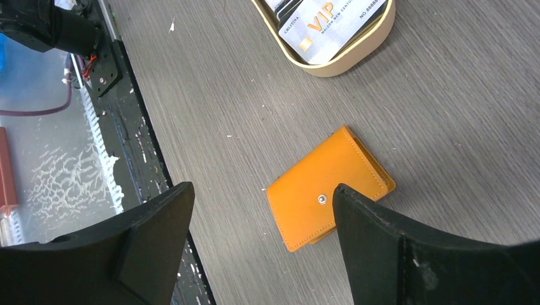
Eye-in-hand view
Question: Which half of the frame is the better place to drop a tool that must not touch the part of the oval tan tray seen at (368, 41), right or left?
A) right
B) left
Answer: B

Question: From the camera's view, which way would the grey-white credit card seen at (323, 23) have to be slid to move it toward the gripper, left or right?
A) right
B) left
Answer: B

